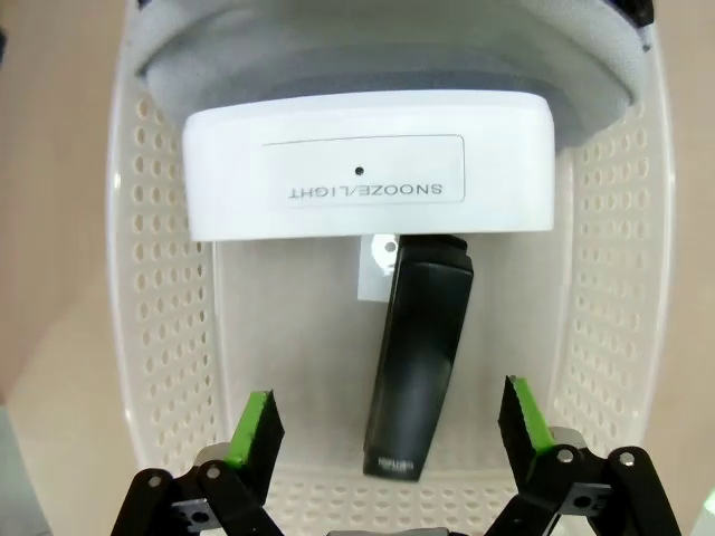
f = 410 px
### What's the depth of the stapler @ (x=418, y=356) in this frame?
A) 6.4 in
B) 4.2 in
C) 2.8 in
A

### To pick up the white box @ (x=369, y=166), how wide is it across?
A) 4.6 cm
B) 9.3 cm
A

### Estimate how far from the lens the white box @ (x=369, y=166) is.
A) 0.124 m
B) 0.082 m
A

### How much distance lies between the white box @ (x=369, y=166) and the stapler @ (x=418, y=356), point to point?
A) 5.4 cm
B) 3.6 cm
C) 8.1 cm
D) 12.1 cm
C

